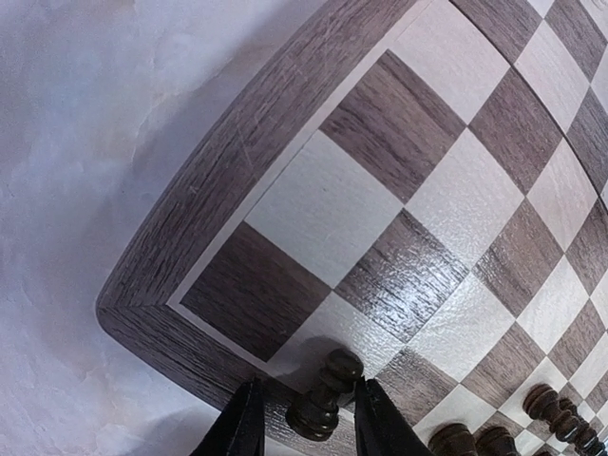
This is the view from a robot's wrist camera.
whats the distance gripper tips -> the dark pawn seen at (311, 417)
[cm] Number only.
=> 0.7
